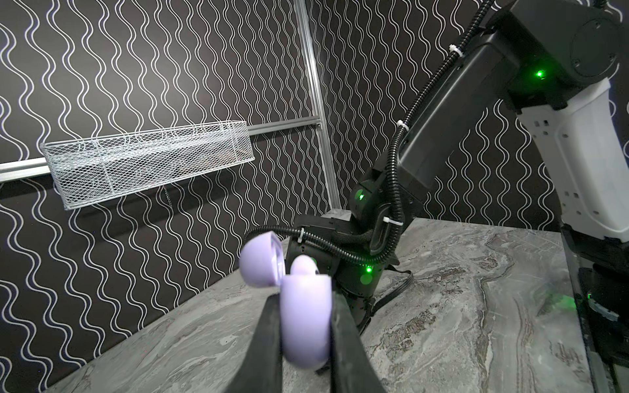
Let me know the depth of the spot at column 320, row 336.
Options: 16 cm | 4 cm | 7 cm
Answer: 7 cm
Hey, which is nearer the camera, the lilac charging case at column 306, row 319 or the spot at column 524, row 312?
Options: the spot at column 524, row 312 | the lilac charging case at column 306, row 319
Answer: the lilac charging case at column 306, row 319
Work out how far the spot at column 129, row 360 is from the camera's viewpoint.
Options: 25 cm | 14 cm | 79 cm | 44 cm
Answer: 44 cm
Does the spot at column 70, row 117 lie beyond 30 cm of the camera?
Options: Yes | No
Answer: Yes
how about the spot at column 99, row 185, is it farther than 20 cm from the camera
Options: No | Yes
Answer: Yes
What's the depth of the spot at column 429, row 264 in this frame?
Options: 53 cm | 30 cm
Answer: 53 cm
what is distance of the spot at column 518, row 172 to the camera
Options: 59 cm | 87 cm
Answer: 59 cm
